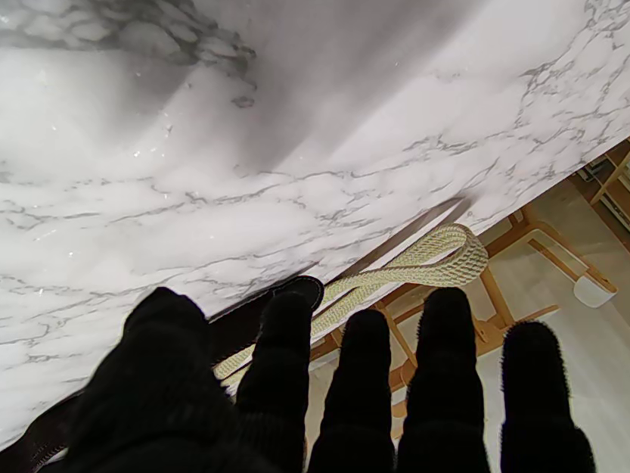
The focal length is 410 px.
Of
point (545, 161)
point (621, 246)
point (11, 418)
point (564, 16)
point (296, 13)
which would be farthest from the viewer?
point (621, 246)

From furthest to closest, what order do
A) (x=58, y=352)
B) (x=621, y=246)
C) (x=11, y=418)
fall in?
(x=621, y=246) > (x=11, y=418) > (x=58, y=352)

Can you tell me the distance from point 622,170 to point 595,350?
280 millimetres

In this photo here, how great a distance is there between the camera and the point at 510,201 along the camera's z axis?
0.410m

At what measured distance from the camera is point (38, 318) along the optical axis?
0.674ft

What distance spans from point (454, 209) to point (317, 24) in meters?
0.253

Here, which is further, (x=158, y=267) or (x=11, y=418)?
(x=11, y=418)

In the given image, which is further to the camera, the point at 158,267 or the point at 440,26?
the point at 158,267

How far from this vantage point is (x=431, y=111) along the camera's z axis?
0.199 metres

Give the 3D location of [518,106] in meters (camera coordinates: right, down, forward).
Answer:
(0.118, -0.075, 0.235)

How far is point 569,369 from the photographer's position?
56.6cm

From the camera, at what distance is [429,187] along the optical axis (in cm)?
28.2

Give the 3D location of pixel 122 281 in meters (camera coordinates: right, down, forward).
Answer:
(-0.093, 0.023, 0.209)

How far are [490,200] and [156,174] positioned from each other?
0.308 metres

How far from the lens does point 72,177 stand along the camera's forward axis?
0.458 feet

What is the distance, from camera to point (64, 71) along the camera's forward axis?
0.109 meters

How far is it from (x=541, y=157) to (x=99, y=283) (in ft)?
1.063

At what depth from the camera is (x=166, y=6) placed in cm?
10.6

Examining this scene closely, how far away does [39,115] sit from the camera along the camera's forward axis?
11.6cm

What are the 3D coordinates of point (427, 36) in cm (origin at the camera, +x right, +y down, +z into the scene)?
(4.2, -7.3, 15.3)

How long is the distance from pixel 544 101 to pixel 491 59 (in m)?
0.083

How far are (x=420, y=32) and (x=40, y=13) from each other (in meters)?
0.114
